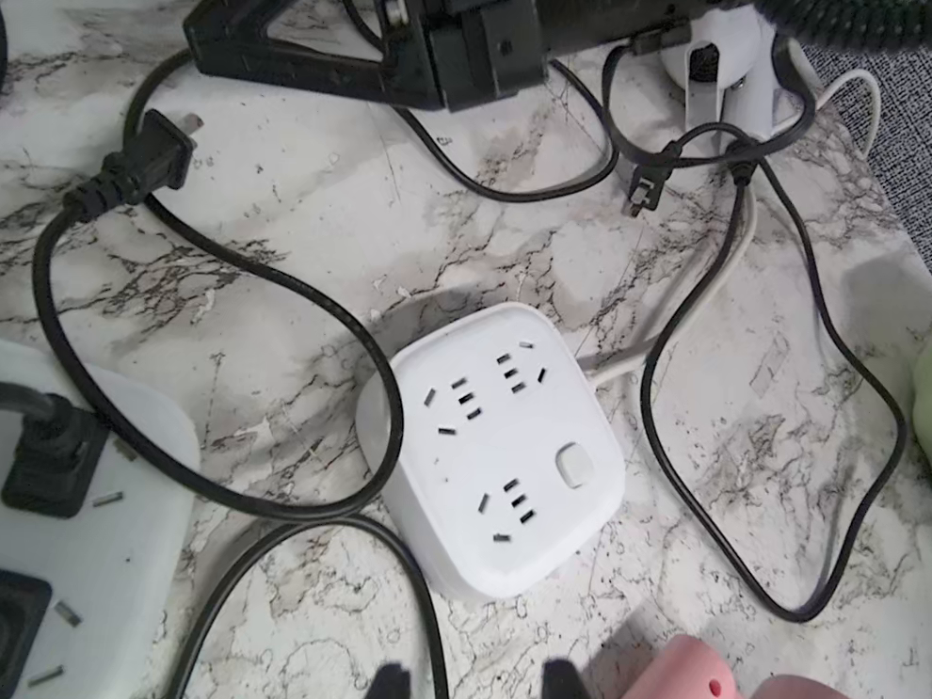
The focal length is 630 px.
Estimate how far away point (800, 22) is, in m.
0.14
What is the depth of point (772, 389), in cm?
38.2
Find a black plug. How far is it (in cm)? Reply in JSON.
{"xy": [148, 166], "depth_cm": 21.8}
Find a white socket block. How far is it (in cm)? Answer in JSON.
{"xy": [506, 484], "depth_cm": 23.7}
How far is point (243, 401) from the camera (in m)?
0.23
